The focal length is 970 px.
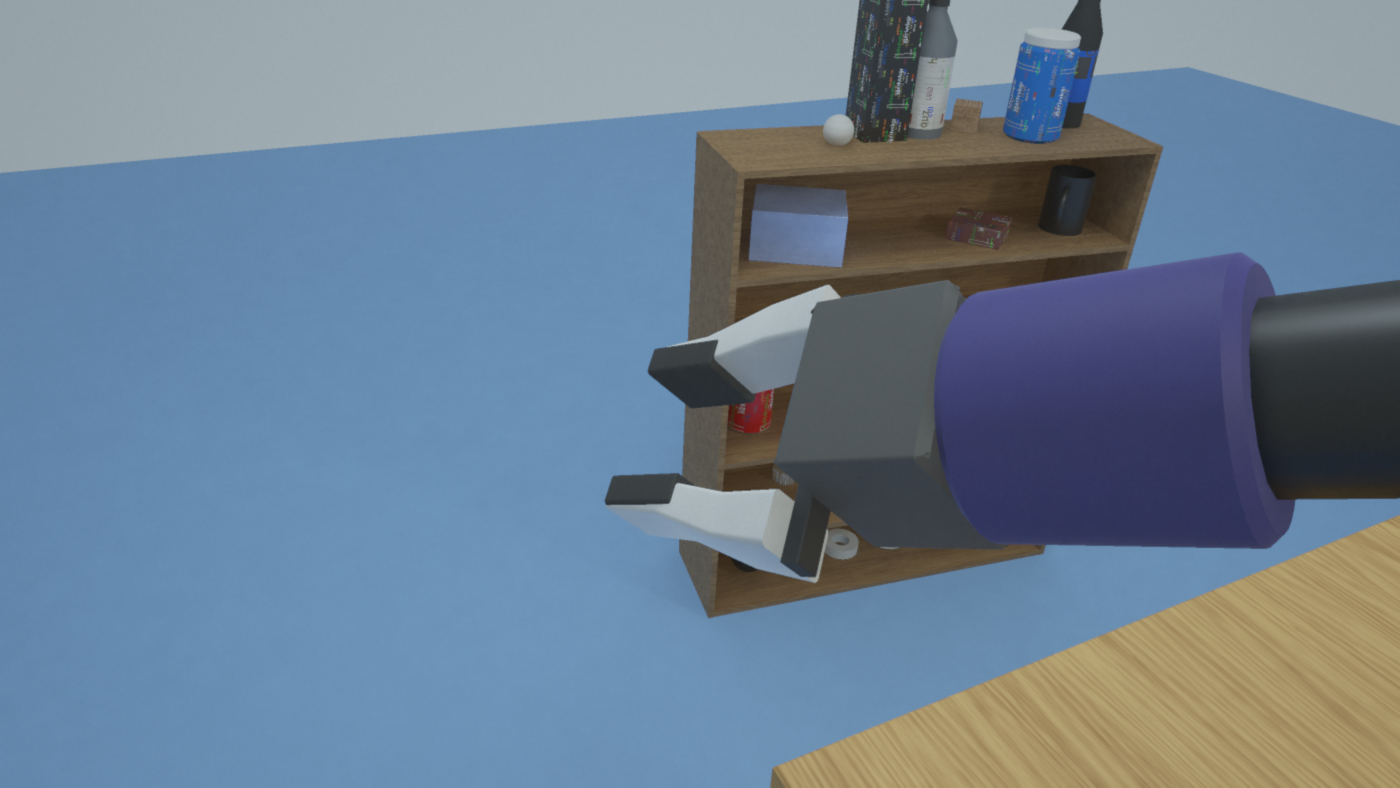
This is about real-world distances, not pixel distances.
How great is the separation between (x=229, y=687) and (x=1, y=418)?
1.049 m

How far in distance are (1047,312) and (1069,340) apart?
0.037ft

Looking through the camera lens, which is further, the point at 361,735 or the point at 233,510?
the point at 233,510

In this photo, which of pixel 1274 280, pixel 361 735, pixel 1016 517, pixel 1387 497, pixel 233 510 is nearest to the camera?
pixel 1387 497

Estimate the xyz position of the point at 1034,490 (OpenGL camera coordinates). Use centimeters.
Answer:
(7.6, -2.2, -22.0)

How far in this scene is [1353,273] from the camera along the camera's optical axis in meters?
3.099

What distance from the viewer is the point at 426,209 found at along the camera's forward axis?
3220 millimetres

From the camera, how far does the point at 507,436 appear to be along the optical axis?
2.104 meters

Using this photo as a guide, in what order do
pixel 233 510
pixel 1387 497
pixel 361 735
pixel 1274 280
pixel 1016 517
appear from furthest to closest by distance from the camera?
pixel 1274 280 > pixel 233 510 > pixel 361 735 > pixel 1016 517 > pixel 1387 497

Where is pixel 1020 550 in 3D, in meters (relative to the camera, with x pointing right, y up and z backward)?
(0.605, -0.296, -1.836)

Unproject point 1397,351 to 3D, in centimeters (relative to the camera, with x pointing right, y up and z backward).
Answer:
(13.1, 0.8, -18.3)

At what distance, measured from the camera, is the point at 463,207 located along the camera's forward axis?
3.250 m

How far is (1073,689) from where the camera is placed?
56.8 centimetres

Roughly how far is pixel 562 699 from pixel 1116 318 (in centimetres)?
141.0

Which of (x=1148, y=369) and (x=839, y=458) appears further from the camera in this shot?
(x=839, y=458)

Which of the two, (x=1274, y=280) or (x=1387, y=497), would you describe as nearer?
(x=1387, y=497)

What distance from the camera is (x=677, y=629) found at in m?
1.636

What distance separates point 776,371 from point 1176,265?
5.20 inches

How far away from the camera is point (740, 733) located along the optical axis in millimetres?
1458

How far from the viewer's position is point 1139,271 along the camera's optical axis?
0.221 m

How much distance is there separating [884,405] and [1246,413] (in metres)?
0.080

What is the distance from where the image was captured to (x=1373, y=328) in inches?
7.37

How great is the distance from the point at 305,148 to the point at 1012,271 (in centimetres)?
295.2
